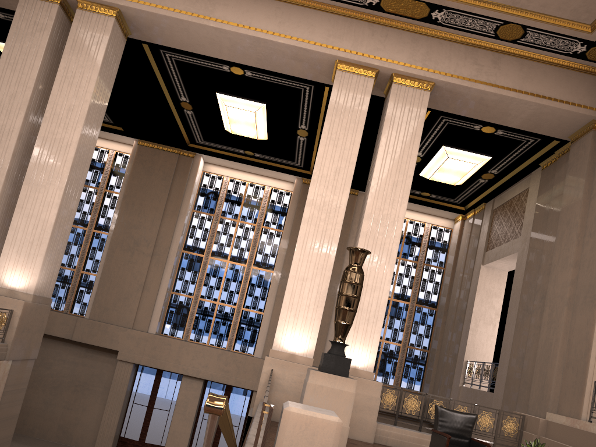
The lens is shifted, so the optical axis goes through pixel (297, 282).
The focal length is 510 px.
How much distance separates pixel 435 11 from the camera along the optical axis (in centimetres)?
869

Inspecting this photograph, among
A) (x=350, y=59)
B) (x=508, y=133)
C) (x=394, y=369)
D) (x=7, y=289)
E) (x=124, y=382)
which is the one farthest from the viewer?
(x=394, y=369)

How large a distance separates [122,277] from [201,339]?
9.77 feet

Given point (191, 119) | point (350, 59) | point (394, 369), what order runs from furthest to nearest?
point (394, 369)
point (191, 119)
point (350, 59)

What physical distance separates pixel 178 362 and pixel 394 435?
8.10 metres

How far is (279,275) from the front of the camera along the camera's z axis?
15.5 m

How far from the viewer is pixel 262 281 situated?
52.7 ft

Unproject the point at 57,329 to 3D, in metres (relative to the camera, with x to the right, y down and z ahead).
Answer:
(-6.91, 1.35, 14.75)

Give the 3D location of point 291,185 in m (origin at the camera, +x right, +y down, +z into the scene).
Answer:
(-0.20, -3.11, 16.46)

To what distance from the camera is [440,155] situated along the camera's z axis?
40.1 ft

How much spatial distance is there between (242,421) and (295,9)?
1089 centimetres

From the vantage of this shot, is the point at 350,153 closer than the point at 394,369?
Yes

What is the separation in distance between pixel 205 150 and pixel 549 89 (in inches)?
386

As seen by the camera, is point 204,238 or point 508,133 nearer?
point 508,133

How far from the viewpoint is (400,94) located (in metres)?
9.18

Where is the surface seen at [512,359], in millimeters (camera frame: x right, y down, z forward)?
(4455, 1600, 10651)

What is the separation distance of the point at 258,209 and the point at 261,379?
9.06 m

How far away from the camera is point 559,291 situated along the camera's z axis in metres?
9.13

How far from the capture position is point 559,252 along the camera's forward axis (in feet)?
31.0

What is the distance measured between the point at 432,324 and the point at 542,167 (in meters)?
6.27

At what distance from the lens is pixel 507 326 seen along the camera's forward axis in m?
11.3

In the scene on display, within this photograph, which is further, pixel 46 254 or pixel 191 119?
pixel 191 119

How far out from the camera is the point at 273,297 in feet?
50.7
